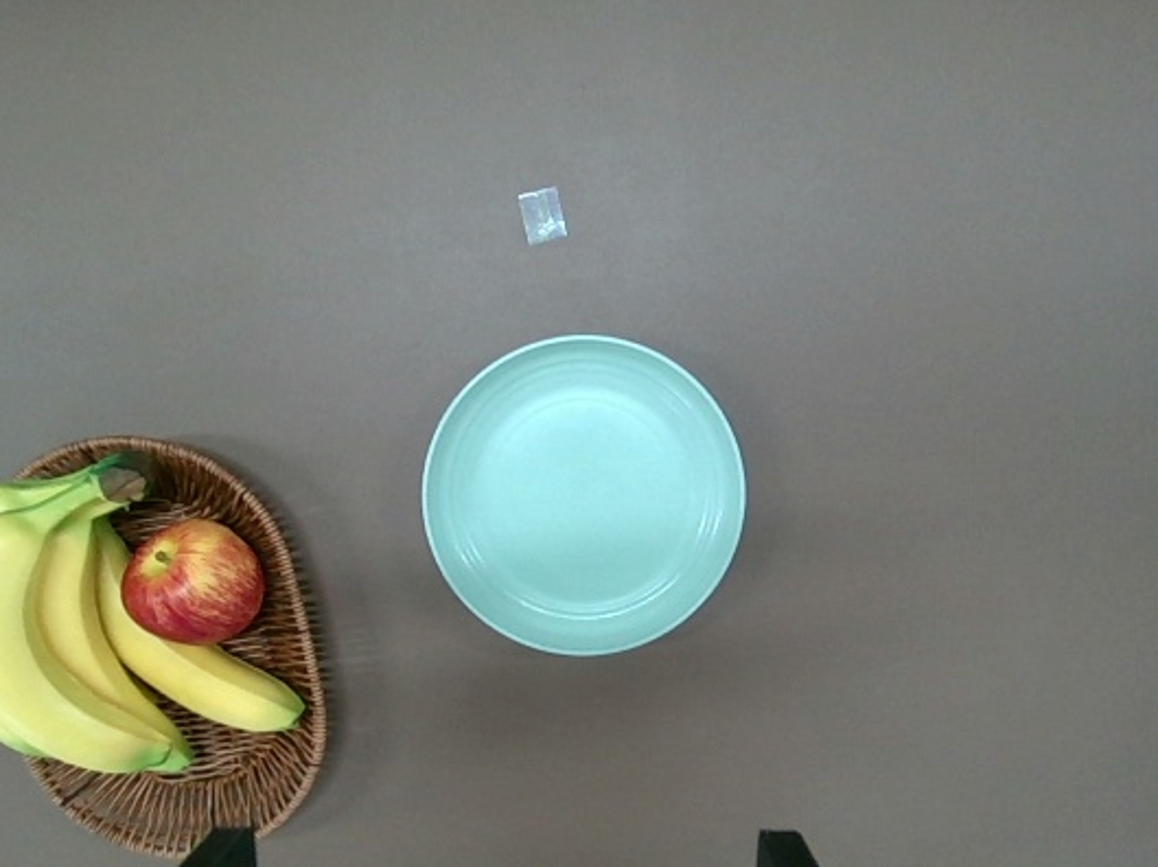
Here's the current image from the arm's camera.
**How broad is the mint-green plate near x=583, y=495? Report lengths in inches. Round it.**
8 inches.

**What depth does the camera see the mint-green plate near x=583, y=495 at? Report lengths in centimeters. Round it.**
54 centimeters.

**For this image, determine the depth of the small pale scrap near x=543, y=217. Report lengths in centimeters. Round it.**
51 centimeters.

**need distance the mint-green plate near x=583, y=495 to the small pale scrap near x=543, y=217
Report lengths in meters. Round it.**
0.17 meters.

